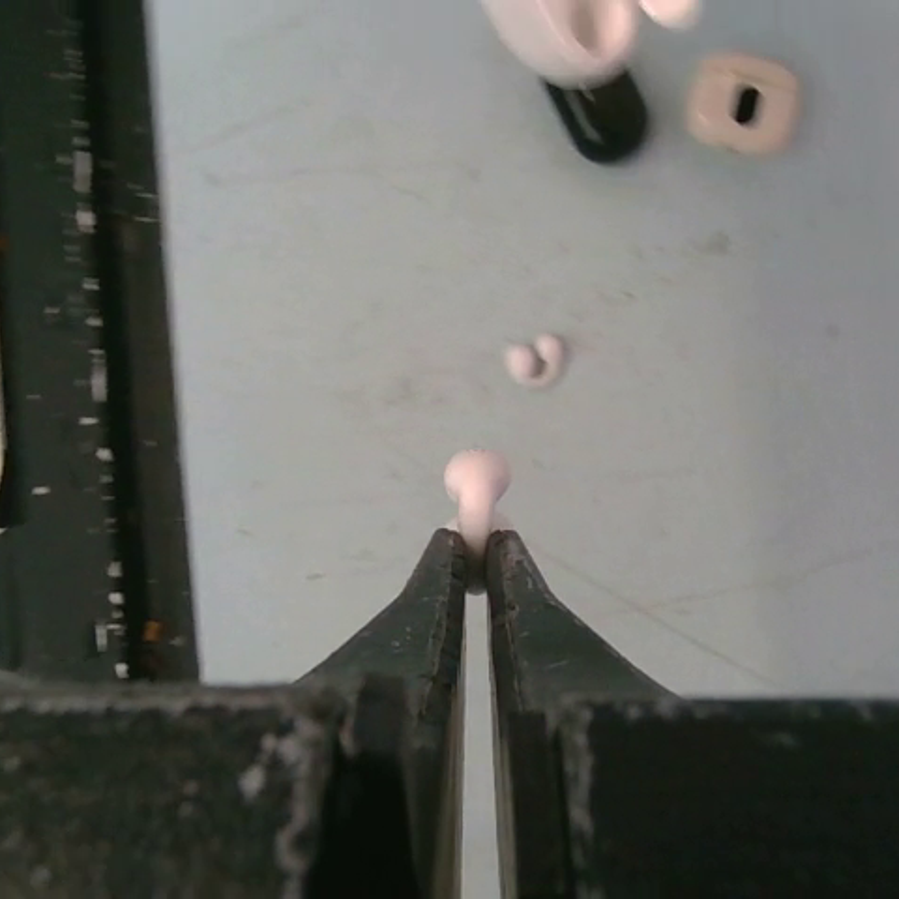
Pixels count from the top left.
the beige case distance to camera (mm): 378
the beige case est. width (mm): 53
